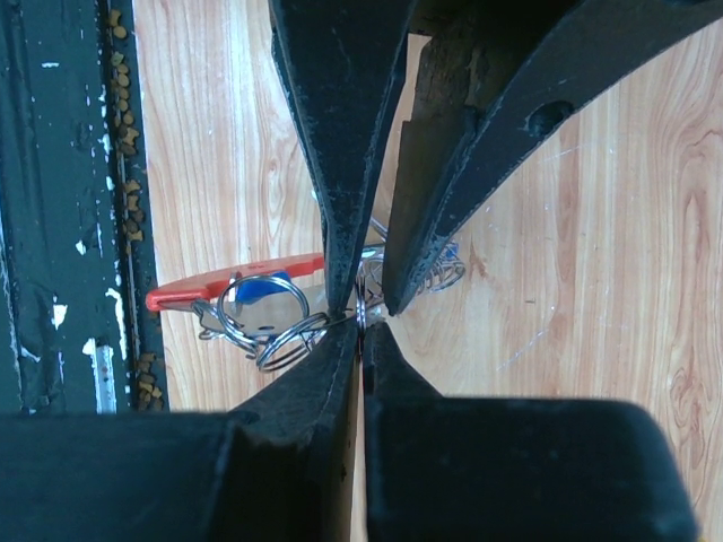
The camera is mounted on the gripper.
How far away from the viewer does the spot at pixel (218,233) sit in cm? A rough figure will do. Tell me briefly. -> About 30 cm from the camera.
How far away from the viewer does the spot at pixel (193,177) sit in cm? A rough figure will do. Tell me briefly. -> About 30 cm from the camera.
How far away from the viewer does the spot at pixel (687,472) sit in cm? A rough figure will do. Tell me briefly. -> About 36 cm from the camera.
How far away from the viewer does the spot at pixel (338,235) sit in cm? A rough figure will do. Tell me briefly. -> About 11 cm from the camera.
